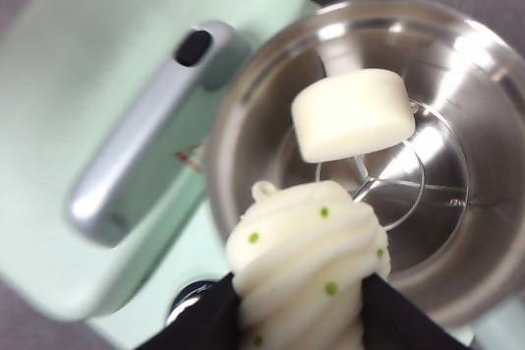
Prompt: How long is the smooth bun at 354,114, measured along its longest visible side (m)?
Response: 0.063 m.

Prompt: Does the width of the smooth bun at 354,114 exceed 0.086 m? (yes/no)
Response: No.

Prompt: What is the direct line distance between the pleated bun at 307,290 and the smooth bun at 354,114 (m)?
Response: 0.127 m.

Prompt: Looking at this photo, is the smooth bun at 354,114 or the pleated bun at 307,290 farther from where the picture was taken?
Response: The smooth bun.

